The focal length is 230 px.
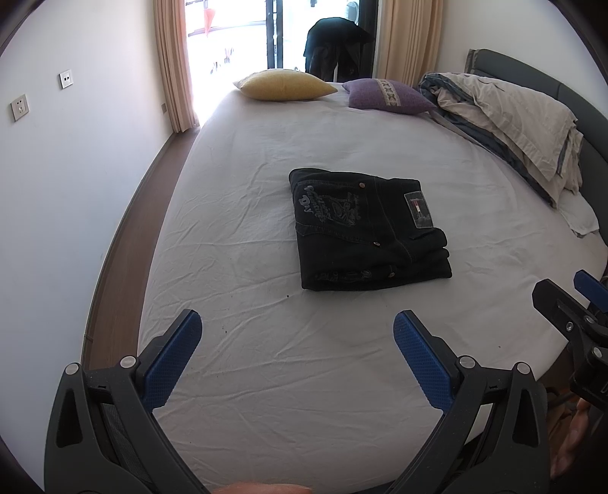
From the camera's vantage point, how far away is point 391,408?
0.202 meters

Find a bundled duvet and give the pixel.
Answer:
(513, 118)

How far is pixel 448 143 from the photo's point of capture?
762mm

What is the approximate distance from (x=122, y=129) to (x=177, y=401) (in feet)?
5.099

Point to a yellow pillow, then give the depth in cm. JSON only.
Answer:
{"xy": [285, 86], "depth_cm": 80.0}

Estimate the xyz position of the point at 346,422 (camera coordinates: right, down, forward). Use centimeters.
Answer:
(4.9, 18.6, 19.6)

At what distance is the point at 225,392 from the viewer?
0.211 meters

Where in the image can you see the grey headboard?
(570, 91)

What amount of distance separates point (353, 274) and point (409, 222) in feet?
0.536

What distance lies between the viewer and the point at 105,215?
951 mm

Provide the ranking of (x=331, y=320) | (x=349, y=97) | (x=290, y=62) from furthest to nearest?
(x=290, y=62) > (x=349, y=97) > (x=331, y=320)

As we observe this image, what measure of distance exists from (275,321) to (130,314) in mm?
1002

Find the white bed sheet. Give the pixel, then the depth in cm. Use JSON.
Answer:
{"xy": [266, 361], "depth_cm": 23.9}

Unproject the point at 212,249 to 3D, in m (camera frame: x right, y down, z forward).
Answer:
(-0.130, 0.003, 0.332)

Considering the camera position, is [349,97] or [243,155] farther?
[349,97]

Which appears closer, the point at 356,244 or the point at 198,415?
the point at 198,415

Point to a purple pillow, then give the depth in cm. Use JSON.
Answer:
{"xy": [388, 95], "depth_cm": 89.6}

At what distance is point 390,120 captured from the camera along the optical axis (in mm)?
825

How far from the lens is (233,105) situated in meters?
0.799

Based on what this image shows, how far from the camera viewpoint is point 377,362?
241mm

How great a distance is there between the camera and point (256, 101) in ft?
2.766

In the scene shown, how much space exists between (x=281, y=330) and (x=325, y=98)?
3.463 ft
